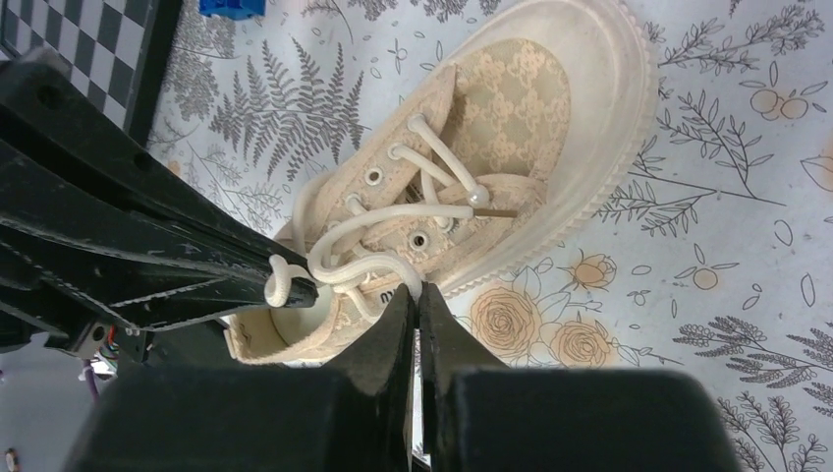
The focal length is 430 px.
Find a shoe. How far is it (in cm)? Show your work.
Position in the image: (495, 159)
Endpoints: (381, 127), (505, 269)
Size in pixels = sqrt((505 - 381)^2 + (269 - 127)^2) = 189 px
Actual size: about 8.8 cm
Depth = focal length * actual size / size in pixels = 430 * 8.8 / 189 = 20.0 cm
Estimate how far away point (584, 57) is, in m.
0.16
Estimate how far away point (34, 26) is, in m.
0.45
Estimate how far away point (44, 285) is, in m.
0.17
